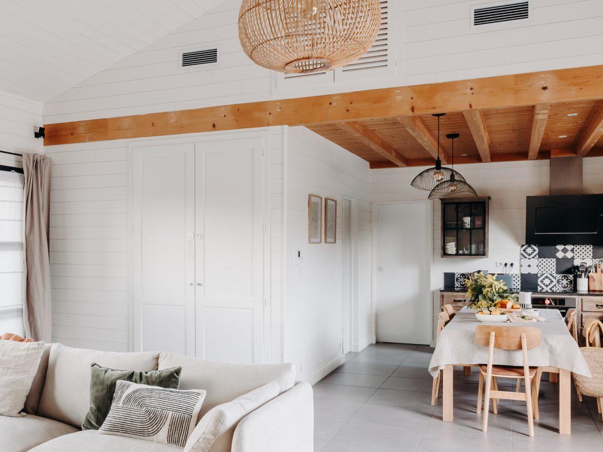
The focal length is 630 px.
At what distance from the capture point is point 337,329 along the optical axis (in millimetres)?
7749

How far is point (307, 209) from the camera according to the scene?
6.42 metres

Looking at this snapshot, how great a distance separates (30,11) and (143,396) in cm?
348

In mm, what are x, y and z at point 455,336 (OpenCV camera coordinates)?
(1233, 913, 5342)

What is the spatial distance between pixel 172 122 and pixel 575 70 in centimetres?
339

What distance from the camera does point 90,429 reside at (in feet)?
10.3

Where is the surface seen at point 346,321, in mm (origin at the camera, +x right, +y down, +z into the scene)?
(574, 1254, 8380)

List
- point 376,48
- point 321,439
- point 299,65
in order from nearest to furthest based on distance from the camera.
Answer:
point 299,65 → point 321,439 → point 376,48

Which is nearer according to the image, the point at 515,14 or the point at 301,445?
the point at 301,445

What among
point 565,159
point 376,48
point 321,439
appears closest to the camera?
point 321,439

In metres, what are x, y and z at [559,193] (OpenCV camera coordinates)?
(3.26, -0.39, 8.73)

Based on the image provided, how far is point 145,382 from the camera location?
126 inches

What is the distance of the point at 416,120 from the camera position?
6.02 m

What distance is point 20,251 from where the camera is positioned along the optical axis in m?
6.12

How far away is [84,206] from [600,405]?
5.03 meters

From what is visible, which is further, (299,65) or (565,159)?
(565,159)

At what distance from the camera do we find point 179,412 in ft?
9.79

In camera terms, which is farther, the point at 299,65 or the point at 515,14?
the point at 515,14

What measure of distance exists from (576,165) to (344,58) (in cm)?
660

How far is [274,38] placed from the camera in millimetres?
2836

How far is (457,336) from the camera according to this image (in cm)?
534

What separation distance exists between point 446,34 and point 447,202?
4.11m

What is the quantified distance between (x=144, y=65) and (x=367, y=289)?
482 centimetres
